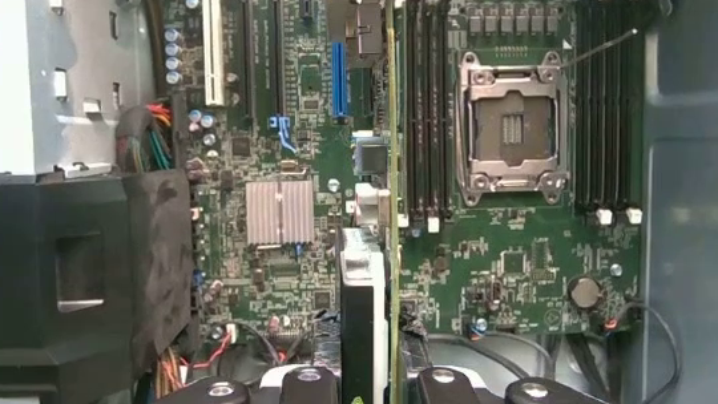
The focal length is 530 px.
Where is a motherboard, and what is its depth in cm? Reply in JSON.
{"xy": [519, 63], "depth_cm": 35.0}
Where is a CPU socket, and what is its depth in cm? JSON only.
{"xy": [512, 106], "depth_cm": 35.1}
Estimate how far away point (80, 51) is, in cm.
24.8
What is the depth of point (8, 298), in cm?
20.7
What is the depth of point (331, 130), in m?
0.352
